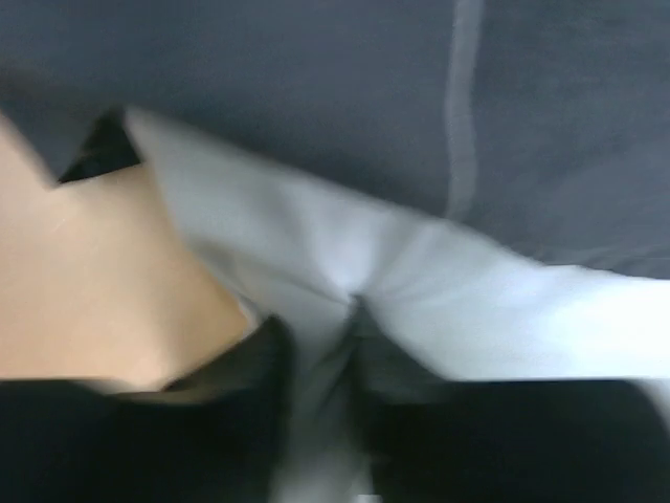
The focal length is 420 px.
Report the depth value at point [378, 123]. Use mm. 149 millimetres
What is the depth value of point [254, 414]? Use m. 0.079 metres
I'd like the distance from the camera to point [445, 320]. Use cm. 15.6 centimetres
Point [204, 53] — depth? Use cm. 13.5 centimetres
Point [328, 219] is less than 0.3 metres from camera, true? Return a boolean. true
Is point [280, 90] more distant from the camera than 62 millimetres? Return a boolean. true
